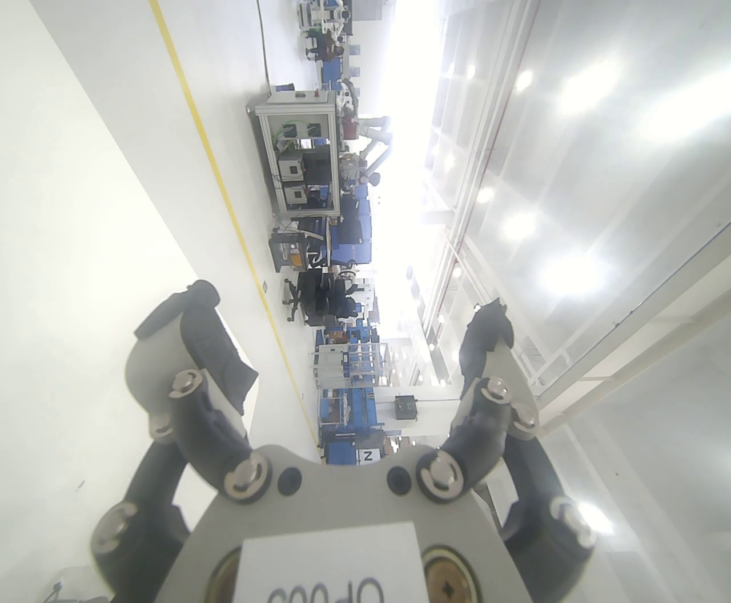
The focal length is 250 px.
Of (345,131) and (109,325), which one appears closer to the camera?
(109,325)

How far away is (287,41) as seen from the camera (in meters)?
3.70

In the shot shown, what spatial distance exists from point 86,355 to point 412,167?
285.49 inches

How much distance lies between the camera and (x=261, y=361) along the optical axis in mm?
2783

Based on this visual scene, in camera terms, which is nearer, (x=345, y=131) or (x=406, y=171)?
(x=345, y=131)

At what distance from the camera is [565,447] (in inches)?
176.78

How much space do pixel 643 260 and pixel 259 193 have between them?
4566mm

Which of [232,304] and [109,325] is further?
[232,304]

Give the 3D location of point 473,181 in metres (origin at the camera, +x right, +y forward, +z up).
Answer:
(2.644, 5.514, 2.563)

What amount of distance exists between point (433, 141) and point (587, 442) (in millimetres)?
7035

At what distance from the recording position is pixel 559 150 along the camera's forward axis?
381.9 centimetres

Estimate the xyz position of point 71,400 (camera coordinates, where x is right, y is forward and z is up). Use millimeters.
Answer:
(-341, 310, -122)

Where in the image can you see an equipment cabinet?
[297, 155]

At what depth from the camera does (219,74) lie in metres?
2.08

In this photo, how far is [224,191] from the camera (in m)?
2.11

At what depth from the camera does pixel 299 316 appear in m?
4.52

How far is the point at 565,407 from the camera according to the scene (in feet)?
14.83

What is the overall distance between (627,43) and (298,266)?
465.7 centimetres
